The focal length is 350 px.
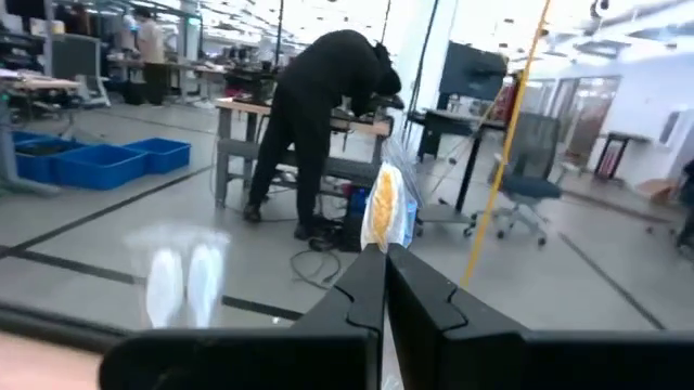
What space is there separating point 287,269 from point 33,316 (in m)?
1.782

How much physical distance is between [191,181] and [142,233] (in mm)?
1031

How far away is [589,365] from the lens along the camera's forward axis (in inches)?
1.39

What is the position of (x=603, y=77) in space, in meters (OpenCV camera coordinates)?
(3.956, -1.852, 5.398)

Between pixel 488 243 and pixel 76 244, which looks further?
pixel 488 243

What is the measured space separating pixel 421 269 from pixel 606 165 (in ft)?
22.702

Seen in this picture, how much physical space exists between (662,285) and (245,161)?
356.6cm

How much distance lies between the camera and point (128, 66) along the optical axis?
15.411 ft

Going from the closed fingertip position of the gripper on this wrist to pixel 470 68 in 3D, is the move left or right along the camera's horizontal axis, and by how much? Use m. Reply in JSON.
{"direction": "right", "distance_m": 0.882}

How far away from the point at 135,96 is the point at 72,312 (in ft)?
14.082

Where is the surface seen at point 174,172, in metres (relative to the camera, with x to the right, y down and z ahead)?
(-1.615, -0.219, 3.229)

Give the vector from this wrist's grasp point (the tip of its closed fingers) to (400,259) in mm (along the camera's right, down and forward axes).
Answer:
(3, -2, -19)

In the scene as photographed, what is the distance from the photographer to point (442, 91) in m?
2.620

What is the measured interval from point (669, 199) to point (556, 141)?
3.029 metres

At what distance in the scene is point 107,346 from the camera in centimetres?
32.7

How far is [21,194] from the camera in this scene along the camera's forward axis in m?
2.356

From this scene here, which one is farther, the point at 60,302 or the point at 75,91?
the point at 75,91

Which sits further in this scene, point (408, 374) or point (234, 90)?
point (234, 90)

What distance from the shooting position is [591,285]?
8.627 ft

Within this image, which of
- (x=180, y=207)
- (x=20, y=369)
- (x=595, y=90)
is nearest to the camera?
(x=20, y=369)

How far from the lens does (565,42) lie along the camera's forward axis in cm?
537.2

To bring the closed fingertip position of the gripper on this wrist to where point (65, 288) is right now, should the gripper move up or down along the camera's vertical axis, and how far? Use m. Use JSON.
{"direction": "down", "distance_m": 0.406}

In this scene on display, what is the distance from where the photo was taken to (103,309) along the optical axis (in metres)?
1.517

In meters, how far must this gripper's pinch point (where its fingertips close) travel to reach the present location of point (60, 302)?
1.934

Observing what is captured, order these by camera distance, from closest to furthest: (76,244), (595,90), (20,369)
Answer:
(20,369)
(76,244)
(595,90)

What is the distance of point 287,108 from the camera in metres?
2.087

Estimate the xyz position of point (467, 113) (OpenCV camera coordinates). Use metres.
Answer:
(0.949, -0.665, 2.792)
